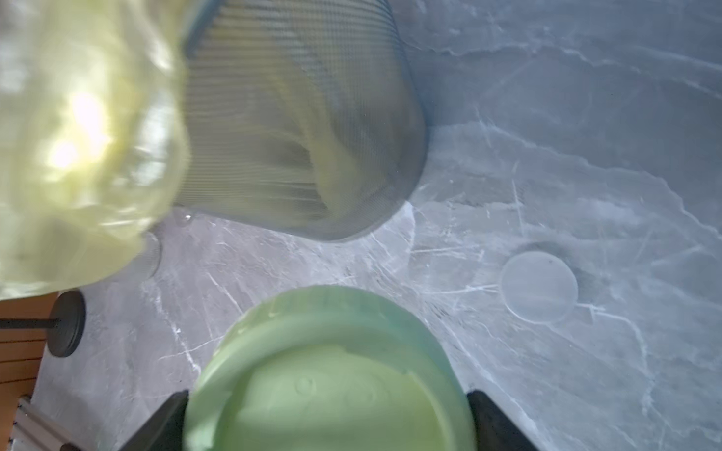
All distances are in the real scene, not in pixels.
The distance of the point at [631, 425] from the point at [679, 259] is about 117 millimetres.
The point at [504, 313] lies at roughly 302 millimetres from the camera.
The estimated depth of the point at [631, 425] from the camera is 258 millimetres.
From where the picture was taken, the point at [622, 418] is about 260 millimetres away.
